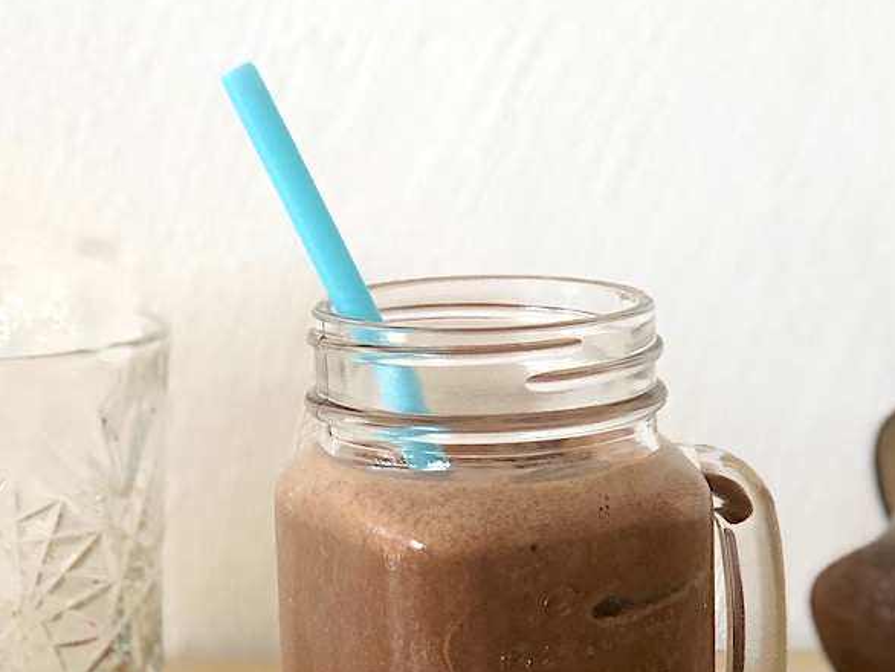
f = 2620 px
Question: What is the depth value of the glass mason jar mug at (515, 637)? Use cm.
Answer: The depth is 45.7 cm.

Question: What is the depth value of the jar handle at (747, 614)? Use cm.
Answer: The depth is 50.8 cm.

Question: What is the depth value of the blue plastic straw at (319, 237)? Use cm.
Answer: The depth is 47.1 cm.

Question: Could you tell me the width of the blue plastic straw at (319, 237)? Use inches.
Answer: About 0.3 in across.

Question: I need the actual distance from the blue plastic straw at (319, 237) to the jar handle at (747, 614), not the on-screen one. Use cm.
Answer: About 11.1 cm.

